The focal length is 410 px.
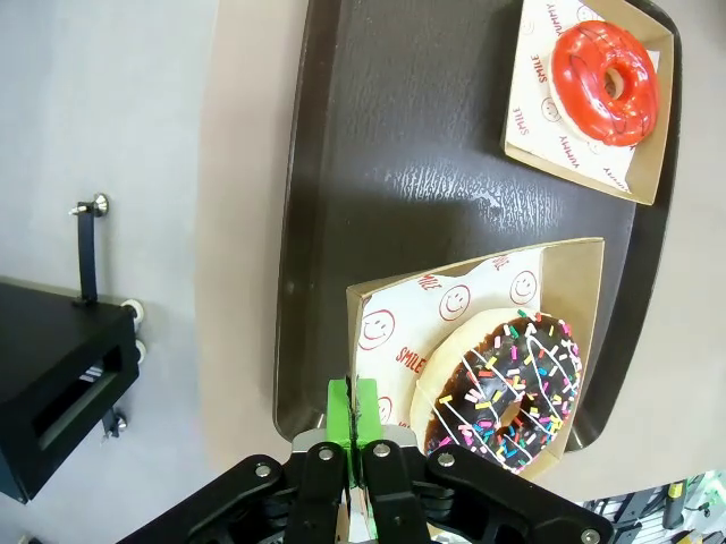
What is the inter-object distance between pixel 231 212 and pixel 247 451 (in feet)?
0.689

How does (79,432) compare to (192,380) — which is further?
(192,380)

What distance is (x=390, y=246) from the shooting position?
0.284 m

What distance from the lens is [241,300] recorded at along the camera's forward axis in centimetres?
29.8

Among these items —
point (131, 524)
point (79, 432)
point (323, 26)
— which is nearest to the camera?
point (323, 26)

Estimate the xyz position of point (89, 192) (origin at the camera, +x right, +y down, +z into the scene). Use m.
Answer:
(-0.850, -0.264, 1.060)

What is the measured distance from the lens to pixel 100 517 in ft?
4.776

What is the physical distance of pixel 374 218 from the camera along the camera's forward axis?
0.912 feet

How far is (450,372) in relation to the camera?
0.549 feet

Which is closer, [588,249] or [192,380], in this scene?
[588,249]

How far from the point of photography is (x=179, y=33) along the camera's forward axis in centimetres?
95.2

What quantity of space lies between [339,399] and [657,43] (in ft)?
1.090

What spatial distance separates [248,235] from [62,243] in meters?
1.218

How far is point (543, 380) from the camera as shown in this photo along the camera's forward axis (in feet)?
0.581

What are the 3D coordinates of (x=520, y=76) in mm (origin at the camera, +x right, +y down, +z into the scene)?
(109, -139, 246)

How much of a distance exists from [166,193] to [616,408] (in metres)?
1.162

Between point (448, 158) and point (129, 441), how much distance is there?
1.566 meters

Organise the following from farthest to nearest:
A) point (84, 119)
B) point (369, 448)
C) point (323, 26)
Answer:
point (84, 119)
point (323, 26)
point (369, 448)

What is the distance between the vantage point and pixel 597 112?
222 mm

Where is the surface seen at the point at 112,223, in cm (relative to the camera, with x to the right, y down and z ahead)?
(-76.3, -16.3, 108.9)

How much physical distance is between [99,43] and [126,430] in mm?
1346

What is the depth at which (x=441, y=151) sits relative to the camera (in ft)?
0.874

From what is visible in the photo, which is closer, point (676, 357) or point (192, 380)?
point (676, 357)
